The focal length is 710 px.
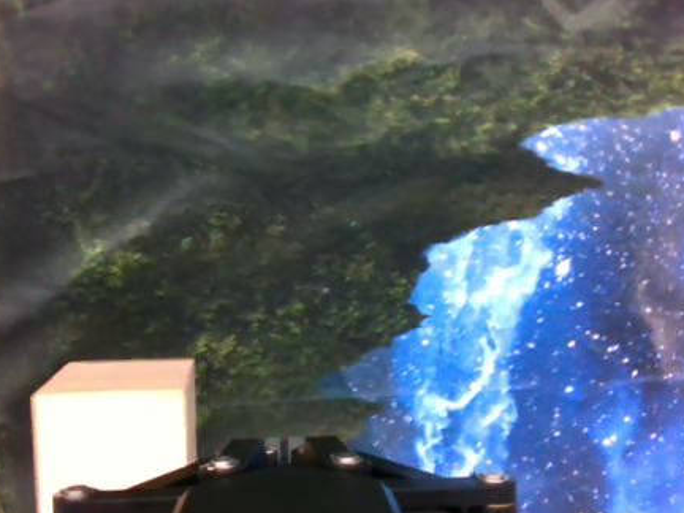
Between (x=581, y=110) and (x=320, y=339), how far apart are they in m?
0.169

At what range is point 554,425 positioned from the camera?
1.219 feet

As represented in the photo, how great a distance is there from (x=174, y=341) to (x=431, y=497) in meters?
0.233

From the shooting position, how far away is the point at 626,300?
371 mm

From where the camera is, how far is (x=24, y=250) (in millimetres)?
330

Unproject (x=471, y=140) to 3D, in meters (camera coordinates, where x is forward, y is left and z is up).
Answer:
(0.354, -0.062, 0.056)

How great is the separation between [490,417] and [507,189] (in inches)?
4.50

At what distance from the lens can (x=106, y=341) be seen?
338 millimetres

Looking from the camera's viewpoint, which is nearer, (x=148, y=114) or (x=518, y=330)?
(x=148, y=114)

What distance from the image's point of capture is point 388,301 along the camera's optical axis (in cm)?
35.5

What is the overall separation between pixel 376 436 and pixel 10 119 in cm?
23.3

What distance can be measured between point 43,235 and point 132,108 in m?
0.073

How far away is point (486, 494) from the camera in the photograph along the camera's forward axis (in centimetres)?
13.3

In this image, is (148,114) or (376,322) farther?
(376,322)

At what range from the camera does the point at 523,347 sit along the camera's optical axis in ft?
1.199

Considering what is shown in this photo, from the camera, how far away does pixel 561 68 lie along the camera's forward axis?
0.357 meters

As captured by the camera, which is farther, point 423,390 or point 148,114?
point 423,390

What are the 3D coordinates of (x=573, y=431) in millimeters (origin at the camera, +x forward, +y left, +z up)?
(373, -118, -89)

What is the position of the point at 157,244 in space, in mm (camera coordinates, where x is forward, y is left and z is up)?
(338, 89, 6)

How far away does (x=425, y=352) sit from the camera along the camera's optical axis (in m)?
0.359

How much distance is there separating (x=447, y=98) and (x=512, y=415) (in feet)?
0.528
